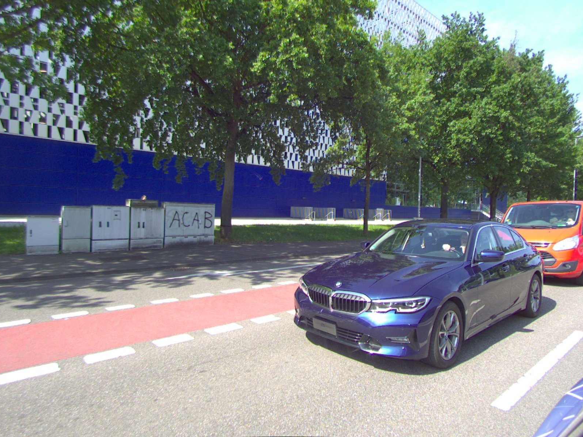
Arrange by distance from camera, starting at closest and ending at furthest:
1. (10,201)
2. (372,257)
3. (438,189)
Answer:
(372,257)
(10,201)
(438,189)

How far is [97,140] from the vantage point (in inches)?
580

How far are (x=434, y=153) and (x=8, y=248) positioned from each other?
2598 centimetres

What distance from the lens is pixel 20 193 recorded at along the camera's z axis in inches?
866

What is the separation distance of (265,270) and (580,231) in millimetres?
7357

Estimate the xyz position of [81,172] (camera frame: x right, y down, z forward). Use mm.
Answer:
(-14114, -2961, 24102)

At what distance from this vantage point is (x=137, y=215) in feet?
40.6

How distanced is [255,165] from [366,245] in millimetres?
28717

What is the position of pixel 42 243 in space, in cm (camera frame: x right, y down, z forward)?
(-738, 71, 1067)

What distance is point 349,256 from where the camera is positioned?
4835 mm

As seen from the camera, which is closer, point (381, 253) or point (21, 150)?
point (381, 253)

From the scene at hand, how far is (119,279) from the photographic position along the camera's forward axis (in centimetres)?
810

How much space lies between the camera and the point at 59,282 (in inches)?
306

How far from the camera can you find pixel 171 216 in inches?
519

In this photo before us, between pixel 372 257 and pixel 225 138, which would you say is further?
pixel 225 138

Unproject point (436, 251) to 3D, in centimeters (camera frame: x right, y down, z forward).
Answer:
(186, 41, 467)

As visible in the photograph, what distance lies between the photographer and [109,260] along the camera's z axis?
10.3 m

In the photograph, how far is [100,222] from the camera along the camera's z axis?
38.1ft

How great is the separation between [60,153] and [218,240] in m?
15.4

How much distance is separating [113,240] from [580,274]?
12869mm

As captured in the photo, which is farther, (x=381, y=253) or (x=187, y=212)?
(x=187, y=212)

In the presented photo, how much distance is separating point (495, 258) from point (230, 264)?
8017mm

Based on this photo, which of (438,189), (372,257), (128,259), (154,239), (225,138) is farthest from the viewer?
(438,189)
